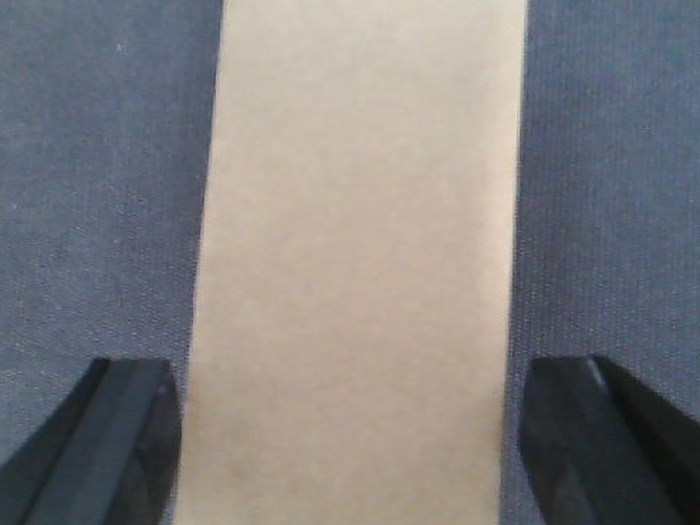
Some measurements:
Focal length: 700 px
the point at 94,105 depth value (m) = 0.284
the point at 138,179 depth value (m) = 0.282
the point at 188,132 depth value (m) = 0.281
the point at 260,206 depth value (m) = 0.119
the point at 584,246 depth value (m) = 0.273
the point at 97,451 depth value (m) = 0.089
